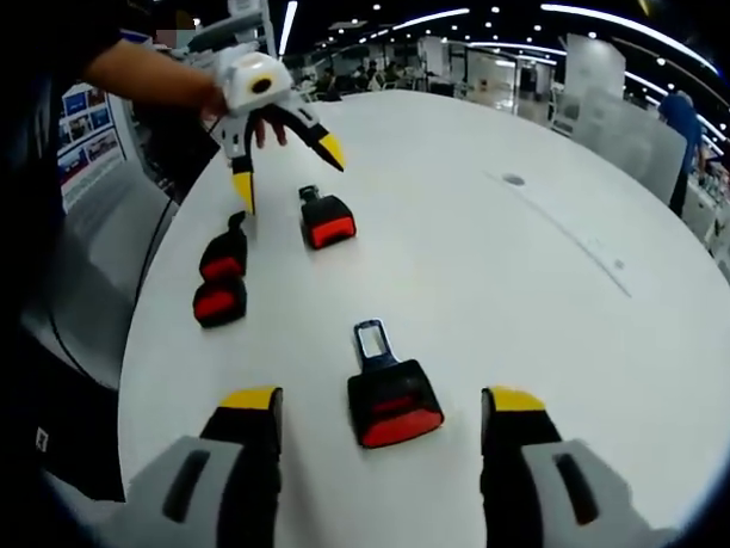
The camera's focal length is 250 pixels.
Q1. How far does the spot at (362, 325) lie from the point of view of this shot? I need it in mm. Leave out the unit.
A1. 185

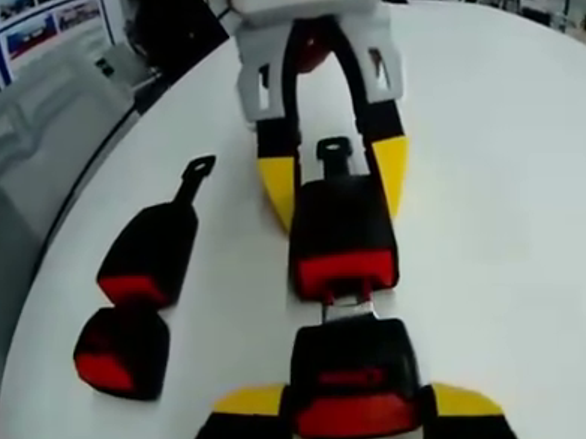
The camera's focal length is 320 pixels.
Q2. How far does the spot at (426, 390) lie from the point of view of this shot? I need it in mm. Leave out the unit.
A2. 92

